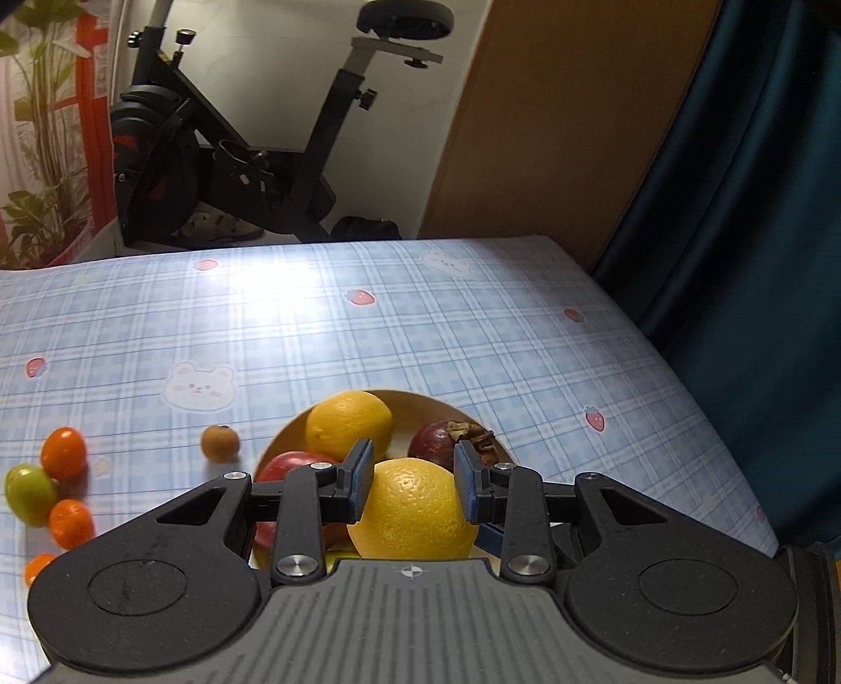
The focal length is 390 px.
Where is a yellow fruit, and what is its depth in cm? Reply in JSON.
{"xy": [348, 416], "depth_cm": 23.5}
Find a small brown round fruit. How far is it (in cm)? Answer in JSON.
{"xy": [220, 440], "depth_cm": 23.8}
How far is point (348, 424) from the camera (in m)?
0.233
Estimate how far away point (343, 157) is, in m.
1.102
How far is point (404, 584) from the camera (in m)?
0.056
